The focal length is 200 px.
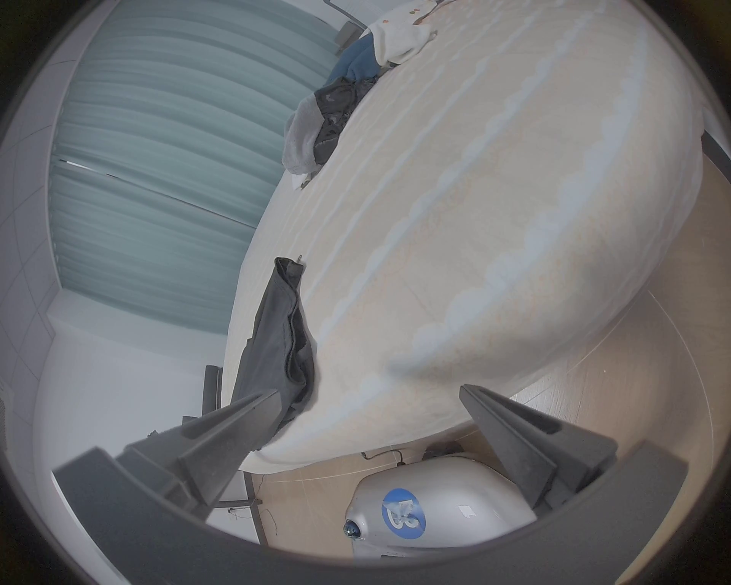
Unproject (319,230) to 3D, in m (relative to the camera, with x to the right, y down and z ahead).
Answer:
(-0.067, -0.090, 0.279)

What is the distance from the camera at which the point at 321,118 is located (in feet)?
1.148

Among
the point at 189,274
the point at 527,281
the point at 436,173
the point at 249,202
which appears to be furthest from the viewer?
the point at 189,274

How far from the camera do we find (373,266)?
0.524ft

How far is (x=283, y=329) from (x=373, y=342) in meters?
0.149

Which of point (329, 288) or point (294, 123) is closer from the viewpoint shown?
point (329, 288)

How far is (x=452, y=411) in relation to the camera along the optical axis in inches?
4.83

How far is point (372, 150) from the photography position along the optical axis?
22.6 centimetres

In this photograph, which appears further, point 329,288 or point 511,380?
point 329,288

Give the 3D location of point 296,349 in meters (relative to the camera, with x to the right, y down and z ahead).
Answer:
(-0.075, 0.062, 0.205)

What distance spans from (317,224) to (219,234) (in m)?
1.721

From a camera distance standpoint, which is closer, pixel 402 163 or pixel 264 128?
pixel 402 163

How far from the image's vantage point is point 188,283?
1612 millimetres

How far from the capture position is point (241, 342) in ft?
1.913

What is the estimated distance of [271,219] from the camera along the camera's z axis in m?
0.765

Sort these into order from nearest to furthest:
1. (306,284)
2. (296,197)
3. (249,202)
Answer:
(306,284) → (296,197) → (249,202)

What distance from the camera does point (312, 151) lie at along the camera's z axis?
1.142 ft

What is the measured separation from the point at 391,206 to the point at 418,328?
10.6cm

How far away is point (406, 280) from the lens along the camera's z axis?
0.130m

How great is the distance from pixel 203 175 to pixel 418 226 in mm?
1801

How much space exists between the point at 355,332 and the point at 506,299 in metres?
0.110

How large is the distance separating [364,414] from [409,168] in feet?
0.697

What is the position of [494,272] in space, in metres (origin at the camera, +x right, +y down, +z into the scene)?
(0.066, -0.010, 0.090)
